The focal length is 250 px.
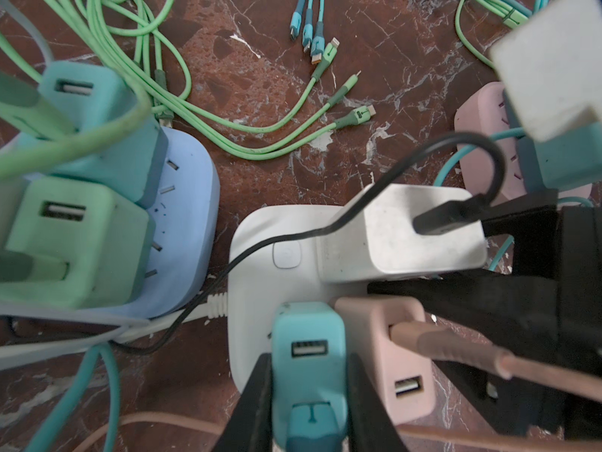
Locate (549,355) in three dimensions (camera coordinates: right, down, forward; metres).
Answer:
(0.071, 0.034, 0.068)

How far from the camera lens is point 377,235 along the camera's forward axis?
3.60 inches

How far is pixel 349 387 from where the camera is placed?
0.265ft

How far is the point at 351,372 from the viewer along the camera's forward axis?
83mm

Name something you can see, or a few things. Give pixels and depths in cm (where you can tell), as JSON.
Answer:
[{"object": "blue socket strip", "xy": [188, 219], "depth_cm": 13.9}, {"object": "pink strip", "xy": [478, 117], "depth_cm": 18.6}, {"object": "white socket strip", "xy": [259, 274], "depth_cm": 13.8}, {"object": "black cable", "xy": [446, 219]}]

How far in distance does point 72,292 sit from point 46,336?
96mm

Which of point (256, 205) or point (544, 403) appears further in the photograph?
point (256, 205)

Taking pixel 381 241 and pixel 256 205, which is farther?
pixel 256 205

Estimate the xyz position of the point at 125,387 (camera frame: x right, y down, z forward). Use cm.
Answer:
(-9.8, 8.4, 14.7)

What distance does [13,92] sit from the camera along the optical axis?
7.2 cm

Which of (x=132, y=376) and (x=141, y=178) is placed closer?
(x=141, y=178)

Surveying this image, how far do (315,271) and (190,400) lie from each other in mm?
101

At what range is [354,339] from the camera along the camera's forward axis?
0.106m

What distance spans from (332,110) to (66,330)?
216 millimetres

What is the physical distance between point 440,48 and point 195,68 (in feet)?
0.711

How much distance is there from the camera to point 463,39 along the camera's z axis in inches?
9.16

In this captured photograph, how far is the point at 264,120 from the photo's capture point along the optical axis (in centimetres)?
19.0

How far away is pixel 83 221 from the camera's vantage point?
0.292 feet
